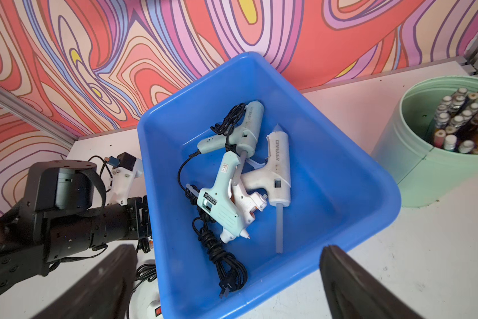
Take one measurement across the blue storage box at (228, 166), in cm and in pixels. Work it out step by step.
True size ≈ 39.8 cm
Opposite edges: (182, 89), (298, 280)
Apparent size = √((298 - 182)² + (280 - 89)²) = 223 px
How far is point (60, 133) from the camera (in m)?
0.705
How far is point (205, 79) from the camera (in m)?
0.447
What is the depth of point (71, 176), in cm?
25.4
